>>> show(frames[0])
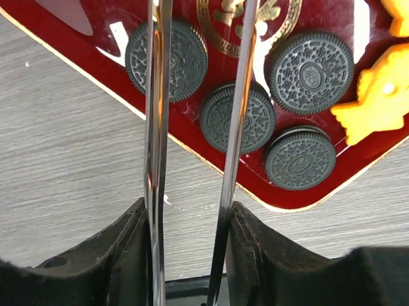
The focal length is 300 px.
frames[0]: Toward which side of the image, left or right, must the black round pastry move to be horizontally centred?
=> Left
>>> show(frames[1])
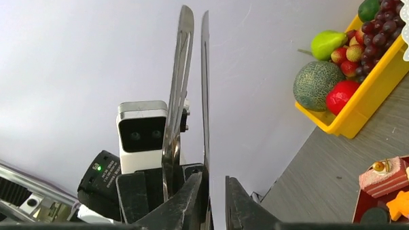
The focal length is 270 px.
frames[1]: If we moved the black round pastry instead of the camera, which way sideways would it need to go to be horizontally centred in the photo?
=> Left
